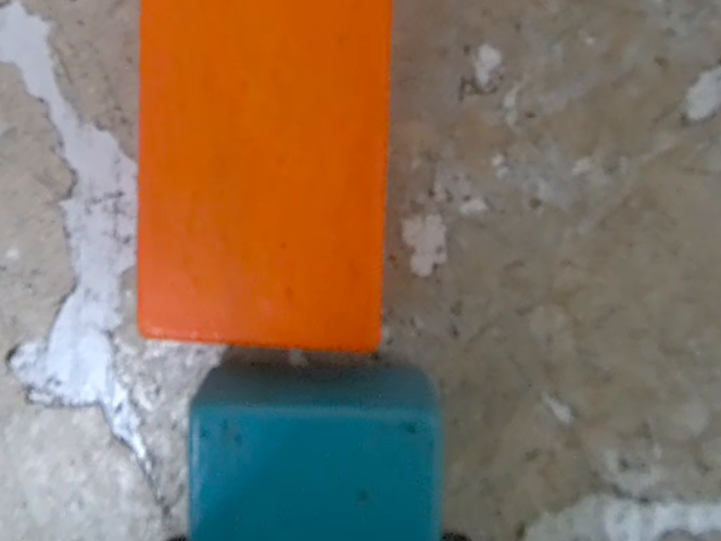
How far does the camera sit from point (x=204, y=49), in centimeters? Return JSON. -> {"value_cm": 7.9}
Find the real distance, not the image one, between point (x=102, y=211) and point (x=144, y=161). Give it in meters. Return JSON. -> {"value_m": 0.020}
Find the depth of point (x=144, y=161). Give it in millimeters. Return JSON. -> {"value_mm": 82}
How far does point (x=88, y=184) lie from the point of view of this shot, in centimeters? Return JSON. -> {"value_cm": 9.7}
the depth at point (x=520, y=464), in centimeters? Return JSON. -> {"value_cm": 10.2}
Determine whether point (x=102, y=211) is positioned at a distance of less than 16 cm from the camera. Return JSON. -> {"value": true}
